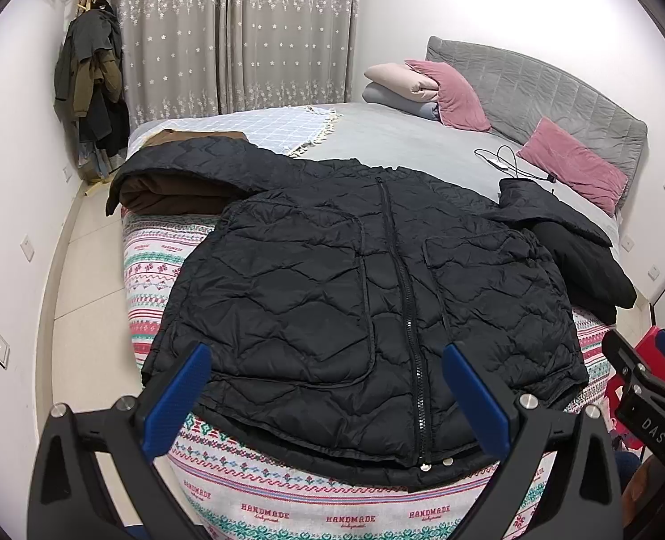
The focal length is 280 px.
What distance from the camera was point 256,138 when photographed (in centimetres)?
88.2

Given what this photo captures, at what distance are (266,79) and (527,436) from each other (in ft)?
8.829

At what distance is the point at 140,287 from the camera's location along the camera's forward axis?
327mm

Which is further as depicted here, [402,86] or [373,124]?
[402,86]

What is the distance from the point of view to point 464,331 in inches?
12.48

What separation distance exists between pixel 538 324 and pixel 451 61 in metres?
2.178

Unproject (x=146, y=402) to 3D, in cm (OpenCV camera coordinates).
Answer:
(-5.6, 4.1, 6.2)

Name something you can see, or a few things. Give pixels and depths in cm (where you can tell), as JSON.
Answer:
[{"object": "black quilted jacket", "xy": [336, 281], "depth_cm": 34.9}, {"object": "patterned blanket", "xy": [300, 509]}, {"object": "folded brown garment", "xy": [171, 191], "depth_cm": 44.4}]

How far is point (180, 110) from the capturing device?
5.617 ft

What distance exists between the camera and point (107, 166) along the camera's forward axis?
1.466 meters

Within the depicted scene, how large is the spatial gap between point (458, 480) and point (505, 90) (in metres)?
2.107

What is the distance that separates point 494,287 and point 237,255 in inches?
14.80

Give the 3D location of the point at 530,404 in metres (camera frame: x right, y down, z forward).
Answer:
(0.061, 0.041, 0.061)

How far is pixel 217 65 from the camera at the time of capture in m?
1.645

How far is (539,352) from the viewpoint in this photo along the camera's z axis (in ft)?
0.924

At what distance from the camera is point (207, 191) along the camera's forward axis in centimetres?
46.6

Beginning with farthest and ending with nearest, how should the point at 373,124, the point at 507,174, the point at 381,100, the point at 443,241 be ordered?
the point at 381,100
the point at 373,124
the point at 507,174
the point at 443,241

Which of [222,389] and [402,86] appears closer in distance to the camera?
[222,389]
